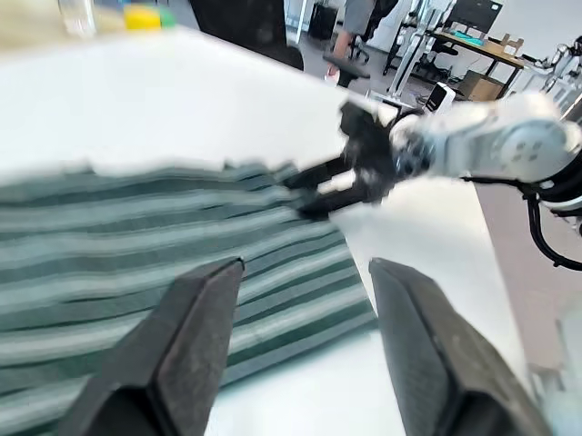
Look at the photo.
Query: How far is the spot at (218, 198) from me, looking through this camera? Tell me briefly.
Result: The camera is 25cm from the spot at (218, 198).
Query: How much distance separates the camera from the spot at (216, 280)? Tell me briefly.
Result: Roughly 8cm from the viewpoint.
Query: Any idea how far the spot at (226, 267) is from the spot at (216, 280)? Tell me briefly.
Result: ~1cm
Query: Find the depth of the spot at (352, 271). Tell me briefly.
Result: That's 24cm.
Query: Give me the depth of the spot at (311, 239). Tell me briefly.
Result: I'd estimate 25cm.
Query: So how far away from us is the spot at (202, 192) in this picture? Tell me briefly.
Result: That's 24cm.
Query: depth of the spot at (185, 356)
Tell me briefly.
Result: About 6cm from the camera.
